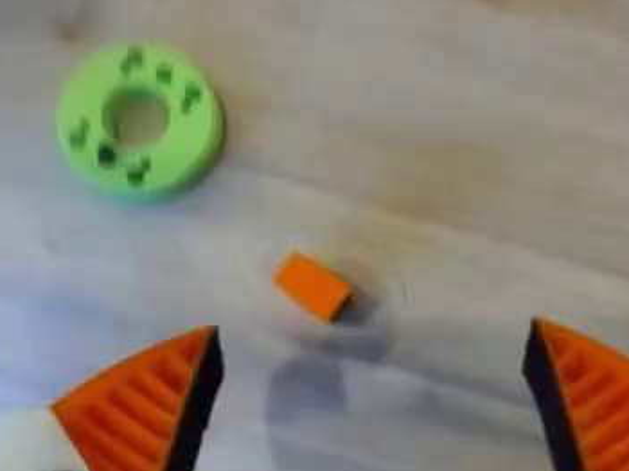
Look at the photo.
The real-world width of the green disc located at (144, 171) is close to 0.09 metres.
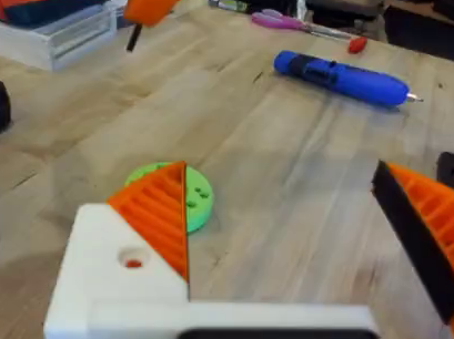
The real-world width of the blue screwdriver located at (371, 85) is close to 0.04 metres.
